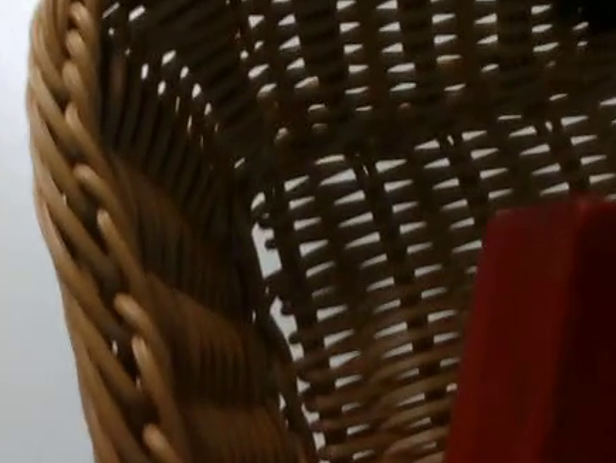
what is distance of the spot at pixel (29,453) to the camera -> about 31.2 cm
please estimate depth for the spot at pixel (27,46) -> about 39.5 cm
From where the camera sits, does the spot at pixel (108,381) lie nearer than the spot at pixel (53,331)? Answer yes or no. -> yes
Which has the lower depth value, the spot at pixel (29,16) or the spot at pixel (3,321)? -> the spot at pixel (3,321)
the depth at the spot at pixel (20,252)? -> about 34.8 cm
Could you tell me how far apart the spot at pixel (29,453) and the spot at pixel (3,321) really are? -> about 5.4 cm
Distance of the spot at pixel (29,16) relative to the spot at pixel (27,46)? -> about 1.6 cm
